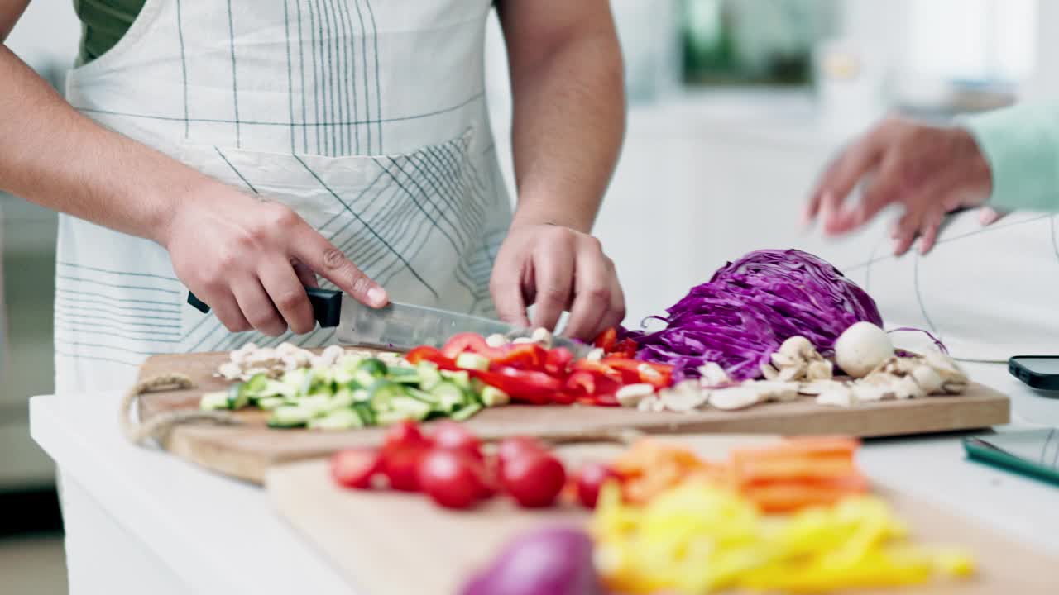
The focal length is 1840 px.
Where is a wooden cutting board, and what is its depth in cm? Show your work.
Pixel: (547, 422)
Endpoints: (140, 416), (1004, 416)
Span in the image = 1004 − 140 = 864 px
Physical span ≈ 55.1 cm
Distance from the camera = focal length × physical span / span in the image = 1840 × 55.1 / 864 = 117.3 cm
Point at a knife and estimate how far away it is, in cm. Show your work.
Pixel: (404, 322)
Endpoints: (188, 300), (591, 347)
Span in the image = √((591 − 188)² + (347 − 300)²) = 406 px
Physical span ≈ 30.0 cm
Distance from the camera = focal length × physical span / span in the image = 1840 × 30.0 / 406 = 136.0 cm
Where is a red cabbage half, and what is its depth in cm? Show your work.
Pixel: (757, 313)
Endpoints: (639, 347), (857, 286)
Span in the image = √((857 − 639)² + (347 − 286)²) = 226 px
Physical span ≈ 16.3 cm
Distance from the camera = focal length × physical span / span in the image = 1840 × 16.3 / 226 = 132.7 cm
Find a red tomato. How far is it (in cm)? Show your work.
Pixel: (533, 478)
Endpoints: (500, 477), (566, 479)
Span in the image = √((566 − 500)² + (479 − 477)²) = 66 px
Physical span ≈ 3.5 cm
Distance from the camera = focal length × physical span / span in the image = 1840 × 3.5 / 66 = 97.6 cm
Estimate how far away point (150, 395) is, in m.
1.226
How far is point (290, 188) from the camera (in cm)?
142.1
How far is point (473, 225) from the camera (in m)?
1.561
